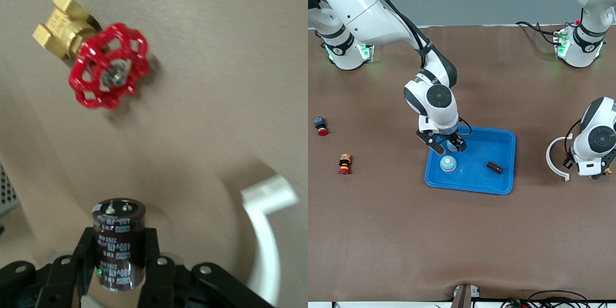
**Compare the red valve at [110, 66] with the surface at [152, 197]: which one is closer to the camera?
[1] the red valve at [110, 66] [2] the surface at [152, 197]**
1

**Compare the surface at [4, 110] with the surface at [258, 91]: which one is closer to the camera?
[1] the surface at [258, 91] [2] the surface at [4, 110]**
1

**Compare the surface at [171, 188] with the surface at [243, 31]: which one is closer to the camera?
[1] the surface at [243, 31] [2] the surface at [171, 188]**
1

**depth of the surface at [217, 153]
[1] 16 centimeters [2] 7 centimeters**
1

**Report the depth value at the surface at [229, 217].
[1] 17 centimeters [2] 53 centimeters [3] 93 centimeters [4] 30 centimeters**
1

